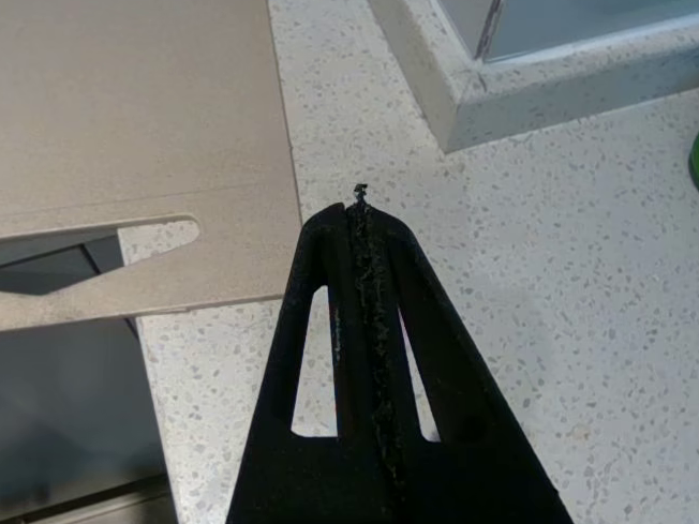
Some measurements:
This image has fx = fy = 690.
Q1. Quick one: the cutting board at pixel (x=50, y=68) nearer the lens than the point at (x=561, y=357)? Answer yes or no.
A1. No.

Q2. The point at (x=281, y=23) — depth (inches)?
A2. It's 15.5 in away.

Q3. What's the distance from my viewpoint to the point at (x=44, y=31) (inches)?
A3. 15.0 in.

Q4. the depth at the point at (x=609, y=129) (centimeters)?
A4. I'd say 37.7 cm.

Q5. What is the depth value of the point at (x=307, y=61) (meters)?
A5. Close to 0.383 m.

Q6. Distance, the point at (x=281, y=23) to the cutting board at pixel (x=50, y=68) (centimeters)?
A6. My estimate is 13.3 cm.

